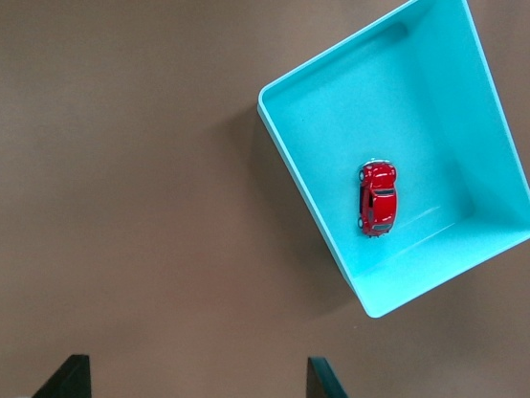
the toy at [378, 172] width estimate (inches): 2
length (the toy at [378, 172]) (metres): 0.11
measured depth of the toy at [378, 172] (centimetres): 50
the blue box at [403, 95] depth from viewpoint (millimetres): 502
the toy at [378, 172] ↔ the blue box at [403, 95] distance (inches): 4
